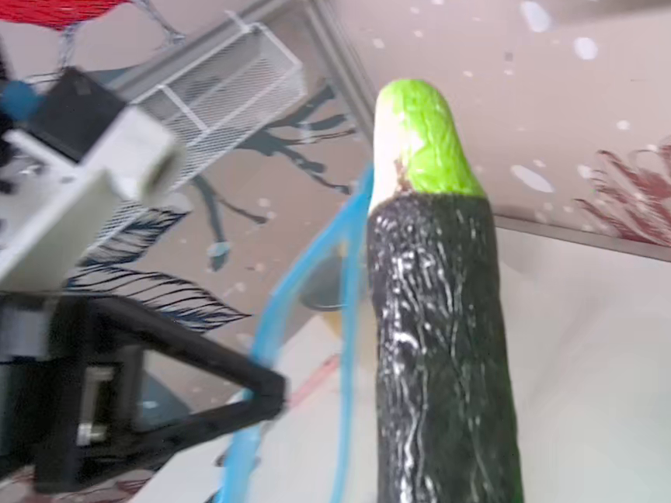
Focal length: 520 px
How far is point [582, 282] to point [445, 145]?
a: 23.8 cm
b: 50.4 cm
b: 50.4 cm
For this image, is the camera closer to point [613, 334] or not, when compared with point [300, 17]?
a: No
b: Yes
b: Yes
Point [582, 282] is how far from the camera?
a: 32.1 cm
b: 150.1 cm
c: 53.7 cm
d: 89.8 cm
c: 53.7 cm
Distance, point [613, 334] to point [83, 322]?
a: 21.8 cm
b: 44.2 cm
b: 44.2 cm
